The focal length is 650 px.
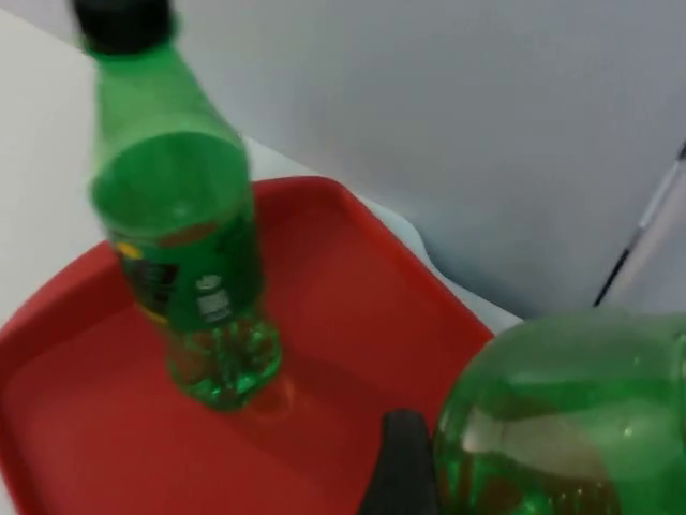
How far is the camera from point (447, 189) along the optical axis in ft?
1.325

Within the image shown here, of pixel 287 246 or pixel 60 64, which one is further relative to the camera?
pixel 60 64

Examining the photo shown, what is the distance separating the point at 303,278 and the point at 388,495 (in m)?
0.330

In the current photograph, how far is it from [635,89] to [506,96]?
6.3 centimetres

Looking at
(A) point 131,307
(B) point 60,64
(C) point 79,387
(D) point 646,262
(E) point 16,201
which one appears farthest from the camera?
(B) point 60,64

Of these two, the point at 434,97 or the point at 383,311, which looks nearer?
the point at 434,97

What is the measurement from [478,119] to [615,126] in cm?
7.2

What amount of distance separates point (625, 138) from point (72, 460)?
31.8 centimetres

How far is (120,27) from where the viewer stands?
186mm

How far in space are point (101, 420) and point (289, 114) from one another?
0.750ft

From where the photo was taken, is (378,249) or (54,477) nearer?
(54,477)

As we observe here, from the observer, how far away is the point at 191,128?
21.8 cm

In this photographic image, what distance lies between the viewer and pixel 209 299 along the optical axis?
26.7cm

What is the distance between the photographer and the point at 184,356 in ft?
1.032

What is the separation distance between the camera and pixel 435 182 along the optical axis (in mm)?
406

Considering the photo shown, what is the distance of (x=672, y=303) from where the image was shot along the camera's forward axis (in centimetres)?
35.7

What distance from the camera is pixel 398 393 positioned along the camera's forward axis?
1.198 feet

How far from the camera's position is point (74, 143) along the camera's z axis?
1.615 feet

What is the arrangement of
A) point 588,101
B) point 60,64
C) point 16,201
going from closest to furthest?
1. point 588,101
2. point 16,201
3. point 60,64

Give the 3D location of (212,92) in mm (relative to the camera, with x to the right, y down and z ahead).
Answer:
(-95, -135, 484)

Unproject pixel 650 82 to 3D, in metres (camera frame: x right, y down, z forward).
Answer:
(0.129, -0.081, 0.275)

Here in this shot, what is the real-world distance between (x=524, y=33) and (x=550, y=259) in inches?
5.64

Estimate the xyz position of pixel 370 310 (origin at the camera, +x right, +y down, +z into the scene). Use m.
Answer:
(0.017, 0.021, 0.397)
